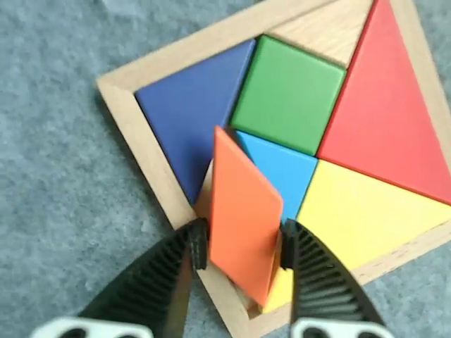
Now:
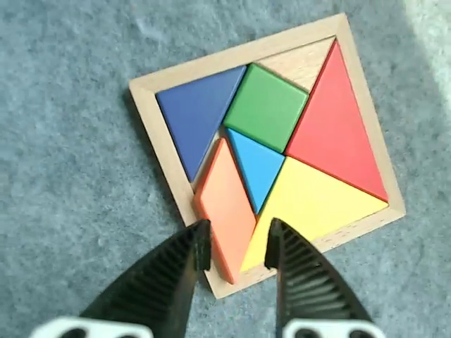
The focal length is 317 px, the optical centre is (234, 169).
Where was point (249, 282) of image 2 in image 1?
[279, 323]
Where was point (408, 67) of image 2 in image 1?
out of view
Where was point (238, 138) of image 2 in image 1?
[251, 142]
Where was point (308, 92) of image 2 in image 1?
[345, 67]
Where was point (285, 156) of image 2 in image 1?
[317, 160]
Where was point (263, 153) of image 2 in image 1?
[286, 158]
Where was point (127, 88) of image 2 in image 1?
[97, 88]
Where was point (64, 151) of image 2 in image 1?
[30, 178]
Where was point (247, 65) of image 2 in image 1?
[256, 39]
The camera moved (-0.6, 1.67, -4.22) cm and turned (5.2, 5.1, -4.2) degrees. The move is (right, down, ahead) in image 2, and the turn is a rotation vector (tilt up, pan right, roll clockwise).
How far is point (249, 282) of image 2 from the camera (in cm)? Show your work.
In image 1: (279, 323)
Lens distortion: small
With the camera's turn undone = (279, 323) rotated by (-5.2, -5.1, 4.2) degrees = (239, 361)
Disparity in y = 361 − 282 = 79 px
Pixels from centre = 361 − 169 = 192 px
Depth = (focal length × move down − pixels from centre × move ahead) ÷ disparity = (317 × 1.67 − 192 × (-4.22)) ÷ 79 = (529.39 − (-810.24)) ÷ 79 = 1339.63 ÷ 79 = 17.0 cm
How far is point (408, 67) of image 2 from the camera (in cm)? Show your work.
In image 1: out of view, so can't triangulate
Depth ≈ 19.1 cm
